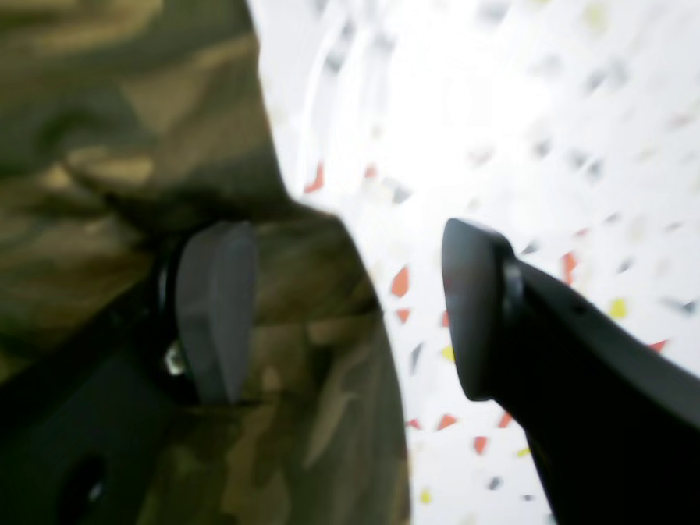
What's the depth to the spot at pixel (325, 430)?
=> 0.141 m
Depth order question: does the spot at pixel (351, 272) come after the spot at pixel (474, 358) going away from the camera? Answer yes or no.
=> Yes
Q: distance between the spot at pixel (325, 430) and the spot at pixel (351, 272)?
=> 0.053 m
